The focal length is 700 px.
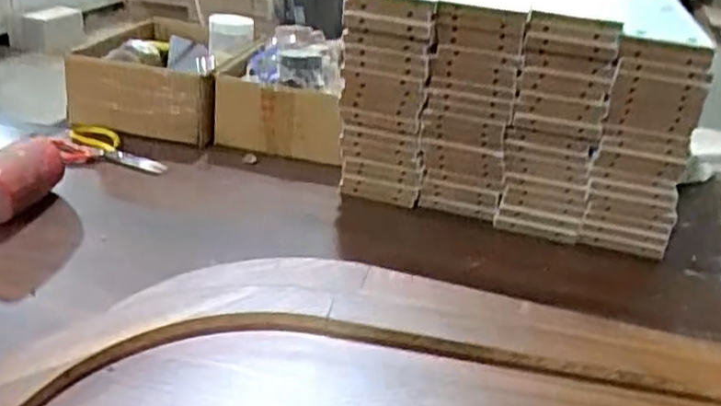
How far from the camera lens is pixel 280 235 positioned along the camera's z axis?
96.6 cm

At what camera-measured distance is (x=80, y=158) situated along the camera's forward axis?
1069mm

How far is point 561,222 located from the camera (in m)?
0.95

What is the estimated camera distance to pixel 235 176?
1066mm

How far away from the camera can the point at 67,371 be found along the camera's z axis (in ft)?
1.71

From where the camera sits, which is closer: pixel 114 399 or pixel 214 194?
pixel 114 399

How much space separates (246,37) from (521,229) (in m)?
0.62

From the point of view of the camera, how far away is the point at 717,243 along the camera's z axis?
3.363 feet

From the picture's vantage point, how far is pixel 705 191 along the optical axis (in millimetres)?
1141

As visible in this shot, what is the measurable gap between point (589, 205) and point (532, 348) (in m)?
0.40

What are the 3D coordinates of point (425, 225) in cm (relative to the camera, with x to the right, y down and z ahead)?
(9.0, 3.1, 96.9)

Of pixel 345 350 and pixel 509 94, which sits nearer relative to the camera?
pixel 345 350

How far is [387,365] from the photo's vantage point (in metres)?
0.57

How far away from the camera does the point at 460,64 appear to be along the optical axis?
2.931 feet

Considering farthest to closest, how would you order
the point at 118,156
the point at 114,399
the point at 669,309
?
1. the point at 118,156
2. the point at 669,309
3. the point at 114,399

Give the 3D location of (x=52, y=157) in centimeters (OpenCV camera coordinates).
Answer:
(-42.8, -6.3, 97.1)

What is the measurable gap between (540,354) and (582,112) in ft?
1.33

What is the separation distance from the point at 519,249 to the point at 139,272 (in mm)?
493

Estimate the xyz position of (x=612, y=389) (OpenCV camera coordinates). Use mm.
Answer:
(202, 149, 557)

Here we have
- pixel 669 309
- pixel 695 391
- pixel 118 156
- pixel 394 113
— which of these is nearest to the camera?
pixel 695 391

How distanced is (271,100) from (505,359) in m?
0.65

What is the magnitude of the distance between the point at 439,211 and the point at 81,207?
495mm

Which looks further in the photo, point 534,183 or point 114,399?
point 534,183
